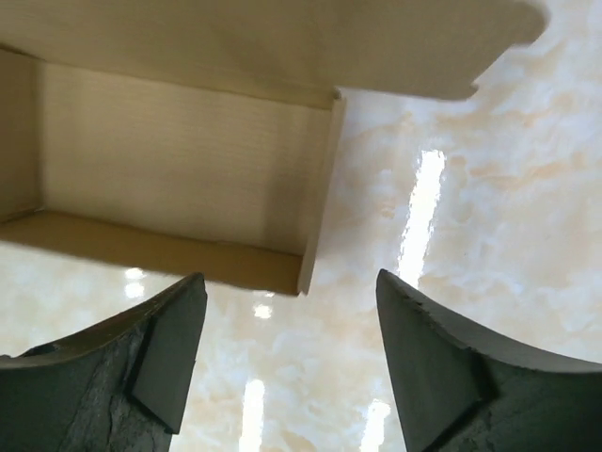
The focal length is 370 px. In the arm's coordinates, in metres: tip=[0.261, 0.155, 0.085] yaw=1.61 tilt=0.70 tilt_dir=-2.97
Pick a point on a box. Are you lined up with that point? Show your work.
Box: pixel (170, 129)
Going straight down, the gripper lands at: (306, 243)
Offset right in the image ≈ -0.081 m
Offset up in the image ≈ 0.064 m
Image right, in the arm's axes = (cos(yaw), sin(yaw)) = (cos(1.61), sin(1.61)) = (-0.039, 0.999)
Image up, in the arm's axes = (-sin(yaw), cos(yaw)) = (-0.999, -0.039)
Move = offset right × image right + offset up × image up = -0.081 × (-0.039, 0.999) + 0.064 × (-0.999, -0.039) = (-0.061, -0.083) m
New position = tip + move = (0.261, 0.155) + (-0.061, -0.083) = (0.200, 0.072) m
Distance to move = √((-0.061)² + (-0.083)²) = 0.103 m
Lined up (within 0.02 m)? 0.103 ≥ 0.02, so no
